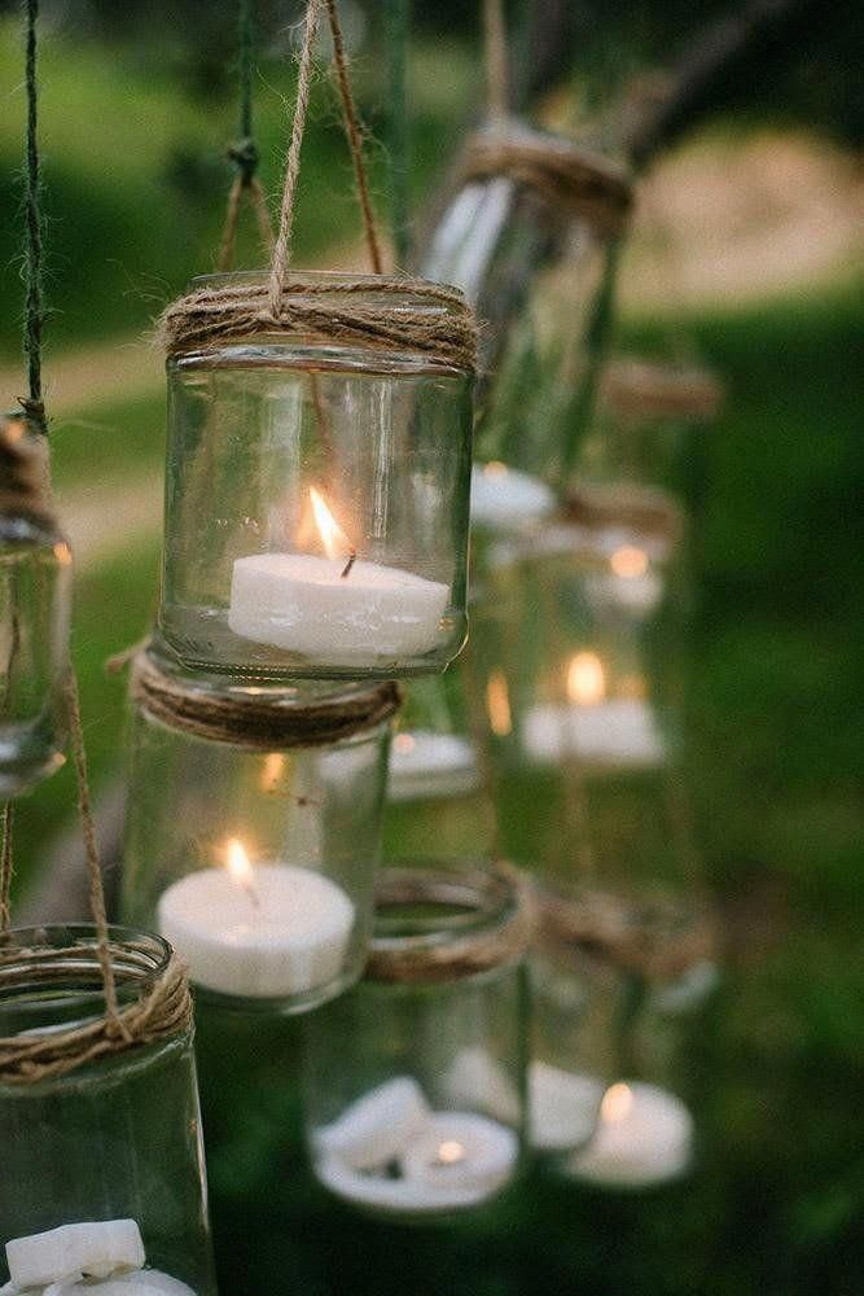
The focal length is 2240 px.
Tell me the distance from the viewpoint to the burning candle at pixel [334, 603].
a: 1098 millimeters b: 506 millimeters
b: 506 millimeters
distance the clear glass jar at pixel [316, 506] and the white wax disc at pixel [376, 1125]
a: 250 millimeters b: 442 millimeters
a: 250 millimeters
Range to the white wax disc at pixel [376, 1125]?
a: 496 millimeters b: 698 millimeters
b: 698 millimeters
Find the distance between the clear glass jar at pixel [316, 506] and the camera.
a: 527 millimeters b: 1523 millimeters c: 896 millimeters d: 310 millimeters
a: 527 millimeters
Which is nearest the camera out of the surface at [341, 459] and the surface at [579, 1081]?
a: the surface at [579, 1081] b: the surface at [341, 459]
b: the surface at [341, 459]
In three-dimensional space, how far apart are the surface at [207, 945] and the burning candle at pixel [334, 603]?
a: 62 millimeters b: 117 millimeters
b: 117 millimeters
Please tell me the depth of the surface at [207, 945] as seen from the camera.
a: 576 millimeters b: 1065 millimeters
a: 576 millimeters
